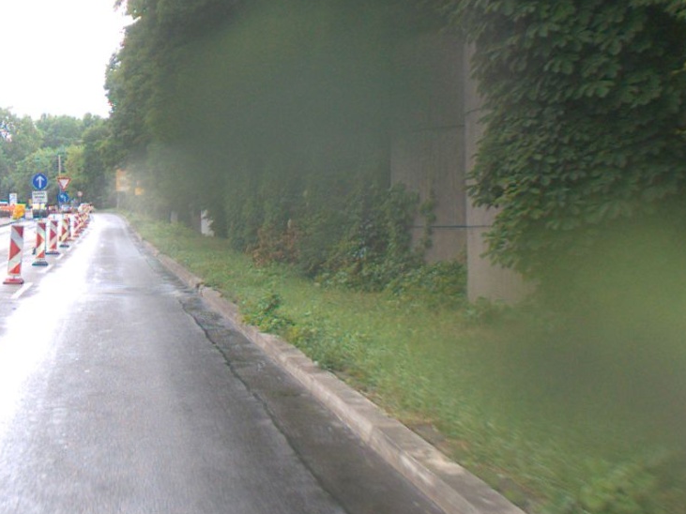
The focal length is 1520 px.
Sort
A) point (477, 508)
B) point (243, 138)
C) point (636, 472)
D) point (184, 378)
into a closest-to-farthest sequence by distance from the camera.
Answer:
point (636, 472) < point (477, 508) < point (184, 378) < point (243, 138)

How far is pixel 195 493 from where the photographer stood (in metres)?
8.44

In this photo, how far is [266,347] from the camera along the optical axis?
17.3m

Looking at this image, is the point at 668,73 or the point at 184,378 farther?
the point at 668,73

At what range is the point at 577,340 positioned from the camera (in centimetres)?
1514

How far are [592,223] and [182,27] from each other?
34.9m

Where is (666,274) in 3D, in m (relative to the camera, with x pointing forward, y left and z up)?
(17.29, -3.52, -0.17)

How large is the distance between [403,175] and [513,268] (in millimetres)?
5624

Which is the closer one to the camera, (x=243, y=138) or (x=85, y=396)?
(x=85, y=396)

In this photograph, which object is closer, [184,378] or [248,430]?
[248,430]

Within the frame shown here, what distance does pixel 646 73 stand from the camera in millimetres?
16543

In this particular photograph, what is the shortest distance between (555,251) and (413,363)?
6495 mm

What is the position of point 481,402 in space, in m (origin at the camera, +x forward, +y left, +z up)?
(10.15, -0.89, -0.91)

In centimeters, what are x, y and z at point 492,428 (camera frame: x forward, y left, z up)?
(938, -89, -98)

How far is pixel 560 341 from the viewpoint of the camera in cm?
1473

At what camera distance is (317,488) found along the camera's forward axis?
856 cm

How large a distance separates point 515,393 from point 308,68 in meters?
28.4

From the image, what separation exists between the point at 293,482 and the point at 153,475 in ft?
2.70

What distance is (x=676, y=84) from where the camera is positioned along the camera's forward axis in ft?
54.6

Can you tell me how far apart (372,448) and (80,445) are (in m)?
1.94

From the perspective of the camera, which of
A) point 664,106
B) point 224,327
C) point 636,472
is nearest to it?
point 636,472

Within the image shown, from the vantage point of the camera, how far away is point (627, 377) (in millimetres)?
11940

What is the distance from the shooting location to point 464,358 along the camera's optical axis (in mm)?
13005
